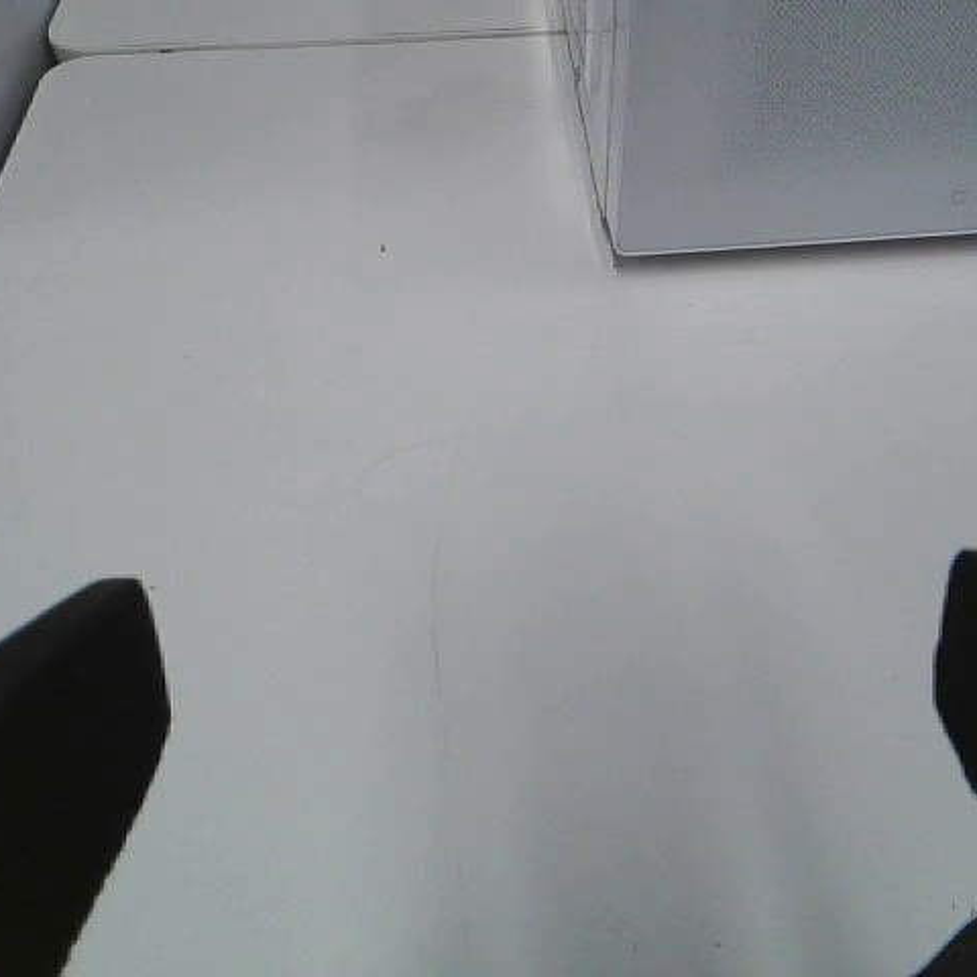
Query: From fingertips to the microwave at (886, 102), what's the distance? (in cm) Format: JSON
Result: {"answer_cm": 42.6}
